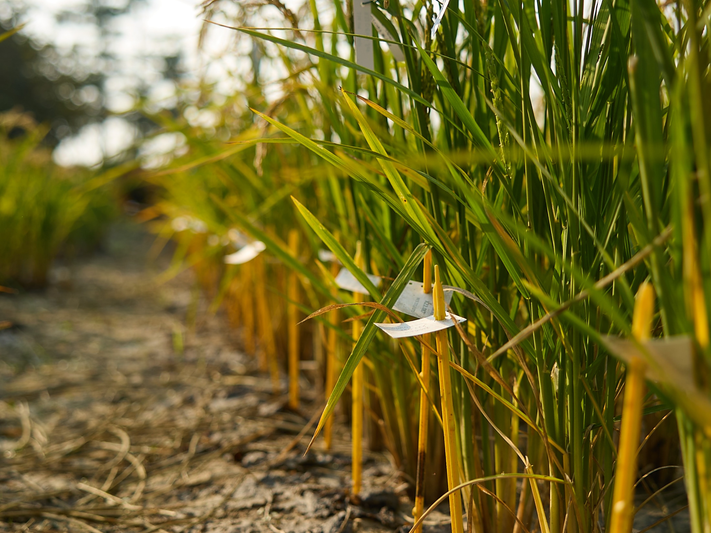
real length of the white paper tag at pixel column 420, row 326?

95 mm

Give an estimate of the distance between the white paper tag at pixel column 420, row 326 and the bamboo stake at pixel column 421, row 438.

210 mm

